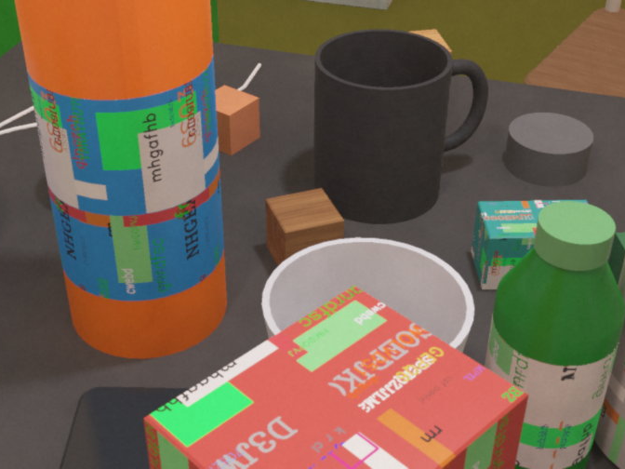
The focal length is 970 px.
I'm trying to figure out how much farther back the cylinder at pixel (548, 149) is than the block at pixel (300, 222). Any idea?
88mm
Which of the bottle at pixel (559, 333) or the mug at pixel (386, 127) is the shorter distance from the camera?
the bottle
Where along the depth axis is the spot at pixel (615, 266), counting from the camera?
568mm
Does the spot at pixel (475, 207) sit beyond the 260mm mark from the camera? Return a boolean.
true
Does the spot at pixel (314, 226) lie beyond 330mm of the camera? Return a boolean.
true
